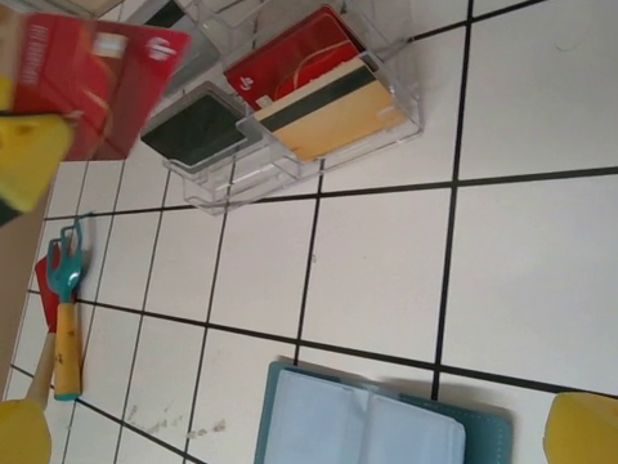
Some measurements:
How wide is the red credit card near [319, 43] where the fingers would close on it?
a) 3.2 centimetres
b) 14.1 centimetres
c) 29.6 centimetres
d) 6.7 centimetres
a

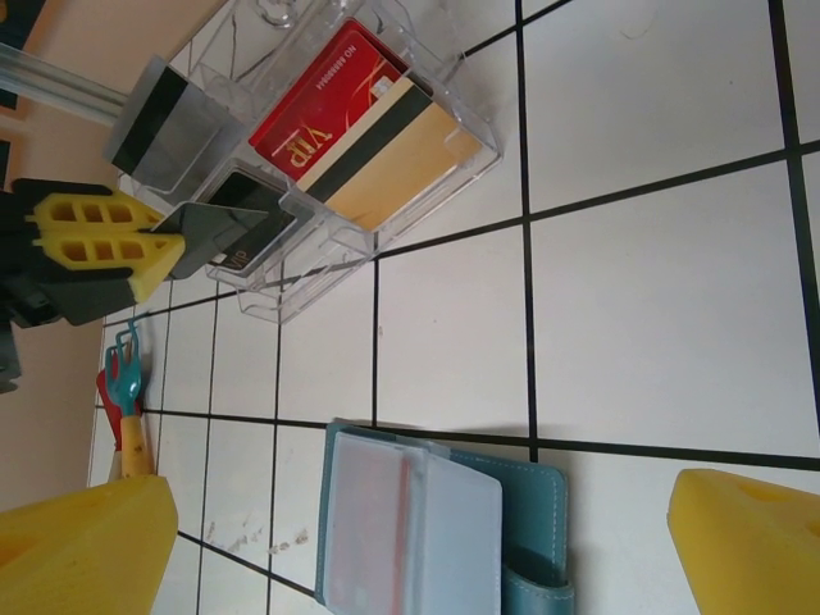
How wide is the reddish card near [354, 69] where the fingers would close on it?
a) 1.5 centimetres
b) 14.5 centimetres
c) 6.8 centimetres
d) 3.2 centimetres
d

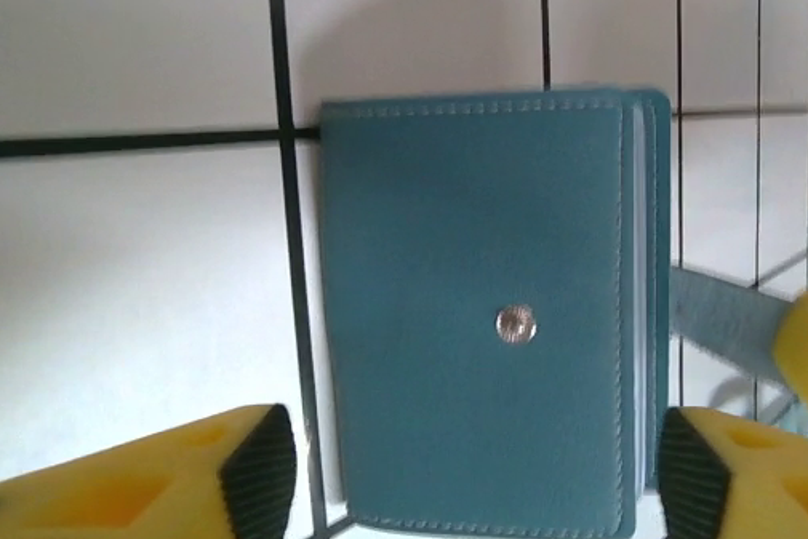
How wide is the teal card holder where the fingers would close on it?
a) 8.2 centimetres
b) 16.8 centimetres
a

